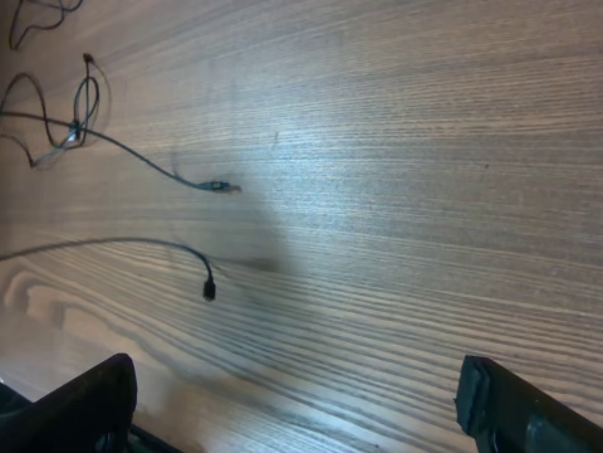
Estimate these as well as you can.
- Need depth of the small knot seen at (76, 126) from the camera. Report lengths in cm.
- 62.4 cm
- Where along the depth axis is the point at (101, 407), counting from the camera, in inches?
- 3.0 in
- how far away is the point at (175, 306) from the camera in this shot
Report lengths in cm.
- 48.5 cm
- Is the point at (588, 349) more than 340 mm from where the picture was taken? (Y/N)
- N
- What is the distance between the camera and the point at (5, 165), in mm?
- 761 mm
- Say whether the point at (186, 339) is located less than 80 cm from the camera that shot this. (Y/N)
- Y
